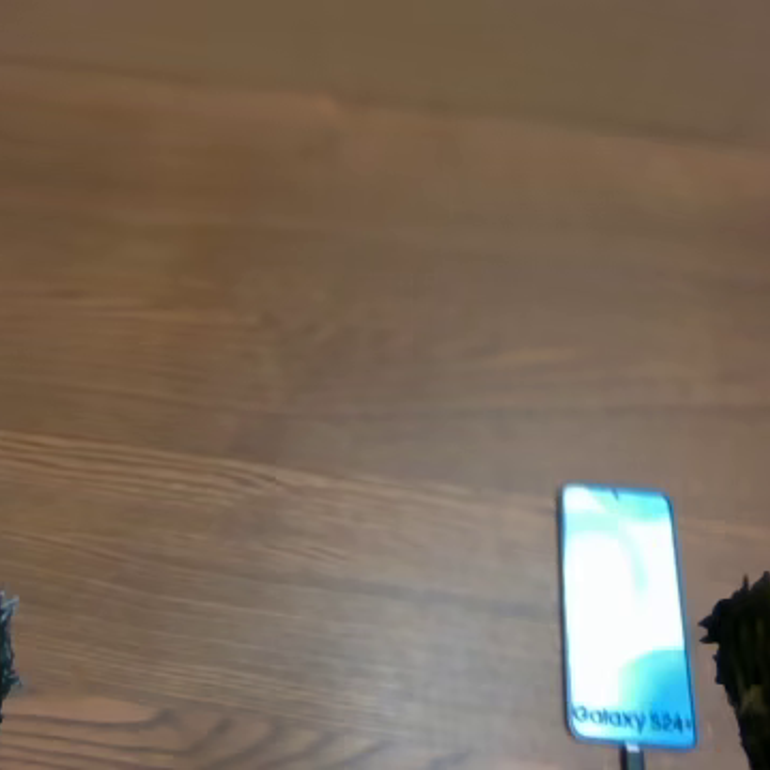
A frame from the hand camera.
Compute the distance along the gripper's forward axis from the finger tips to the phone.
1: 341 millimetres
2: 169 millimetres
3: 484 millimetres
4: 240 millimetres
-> 4
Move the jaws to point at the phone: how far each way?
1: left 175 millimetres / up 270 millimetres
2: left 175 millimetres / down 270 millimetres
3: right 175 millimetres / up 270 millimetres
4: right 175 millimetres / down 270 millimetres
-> 4
